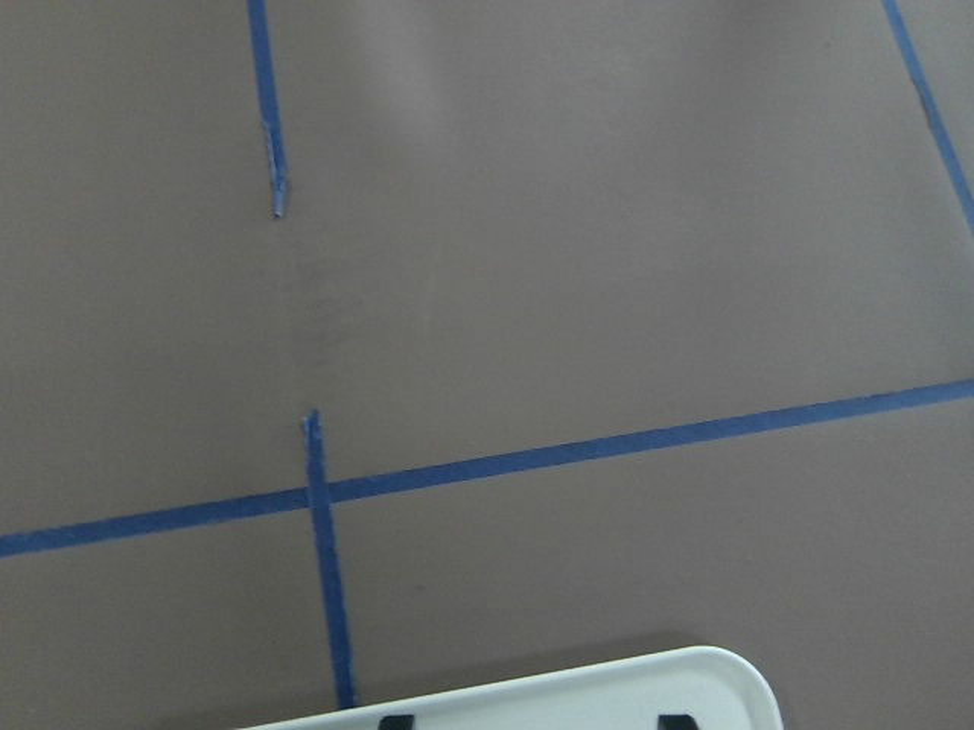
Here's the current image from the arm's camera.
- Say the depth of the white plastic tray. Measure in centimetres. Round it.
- 34 cm, roughly.
